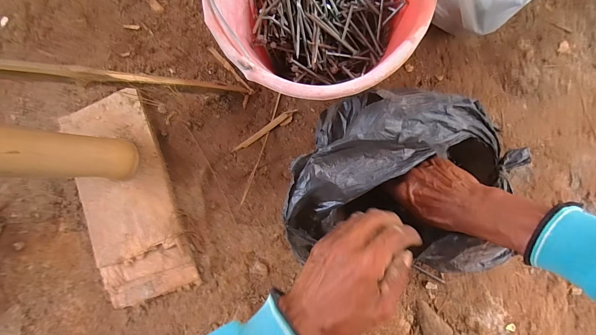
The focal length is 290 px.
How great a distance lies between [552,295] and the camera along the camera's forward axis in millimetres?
403

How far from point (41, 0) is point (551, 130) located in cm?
87.8

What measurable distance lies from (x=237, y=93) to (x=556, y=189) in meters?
0.487

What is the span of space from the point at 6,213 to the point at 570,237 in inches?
32.81

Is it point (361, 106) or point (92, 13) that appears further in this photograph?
point (92, 13)

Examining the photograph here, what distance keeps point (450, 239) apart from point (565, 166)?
0.706 ft

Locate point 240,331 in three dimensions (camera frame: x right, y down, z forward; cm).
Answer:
(-5.1, 14.7, 26.2)

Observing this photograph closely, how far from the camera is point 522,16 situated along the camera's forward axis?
1.359 feet

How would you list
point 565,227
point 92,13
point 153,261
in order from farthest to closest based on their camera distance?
point 92,13
point 153,261
point 565,227

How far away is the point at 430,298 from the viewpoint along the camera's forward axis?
0.416 metres

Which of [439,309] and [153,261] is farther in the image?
[153,261]

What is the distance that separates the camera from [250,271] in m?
0.465

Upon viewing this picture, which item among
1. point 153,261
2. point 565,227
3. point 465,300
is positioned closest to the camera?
point 565,227

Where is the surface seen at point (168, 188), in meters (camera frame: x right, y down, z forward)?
(-0.212, 0.035, 0.483)

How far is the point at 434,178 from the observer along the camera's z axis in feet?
1.135

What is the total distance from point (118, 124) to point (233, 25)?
11.23 inches

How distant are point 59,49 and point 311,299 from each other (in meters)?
0.626

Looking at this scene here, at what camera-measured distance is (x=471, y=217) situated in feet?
1.008

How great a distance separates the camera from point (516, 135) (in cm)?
41.4

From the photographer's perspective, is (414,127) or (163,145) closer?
(414,127)

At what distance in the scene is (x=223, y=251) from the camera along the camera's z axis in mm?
478

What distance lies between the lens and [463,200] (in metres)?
0.318

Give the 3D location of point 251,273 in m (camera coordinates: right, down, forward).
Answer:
(-0.073, 0.168, 0.465)
